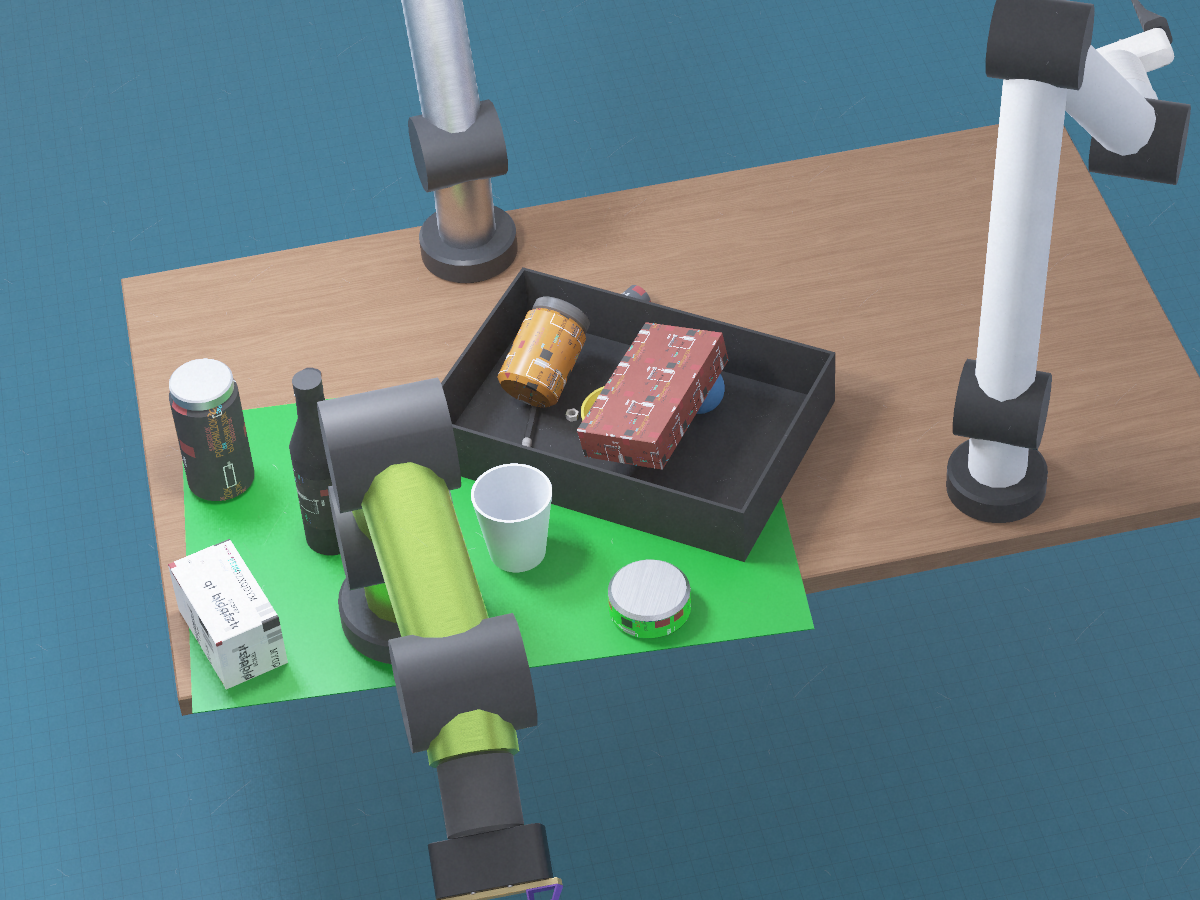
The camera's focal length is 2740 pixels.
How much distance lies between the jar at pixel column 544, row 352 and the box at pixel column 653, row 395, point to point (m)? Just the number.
0.14
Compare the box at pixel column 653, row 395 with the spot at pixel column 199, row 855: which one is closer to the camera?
box at pixel column 653, row 395
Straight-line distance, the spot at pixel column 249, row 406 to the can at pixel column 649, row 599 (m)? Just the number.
0.56
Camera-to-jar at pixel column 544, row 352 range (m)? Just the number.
2.99
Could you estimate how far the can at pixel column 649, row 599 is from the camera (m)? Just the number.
2.80
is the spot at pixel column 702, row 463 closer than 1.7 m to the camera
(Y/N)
N
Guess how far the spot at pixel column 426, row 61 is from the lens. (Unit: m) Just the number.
3.06
